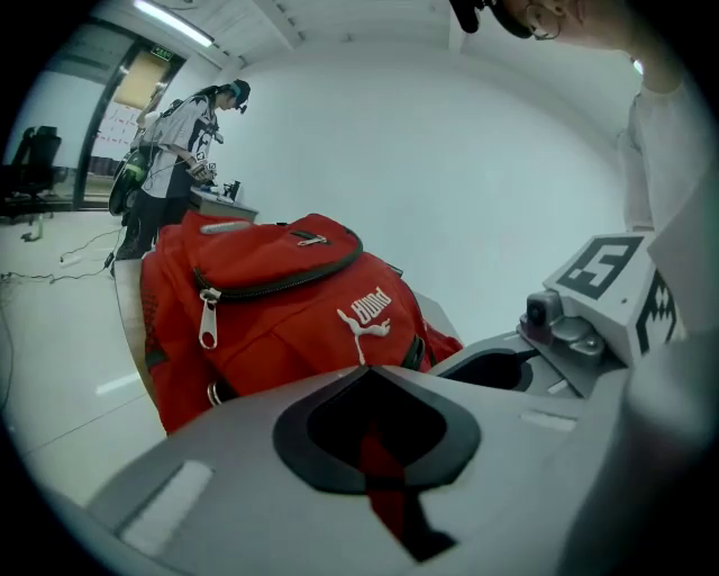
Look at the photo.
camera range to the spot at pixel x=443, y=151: 0.811 meters
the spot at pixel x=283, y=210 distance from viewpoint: 1.122 meters
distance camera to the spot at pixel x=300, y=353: 0.111 meters
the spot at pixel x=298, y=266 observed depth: 0.144 meters
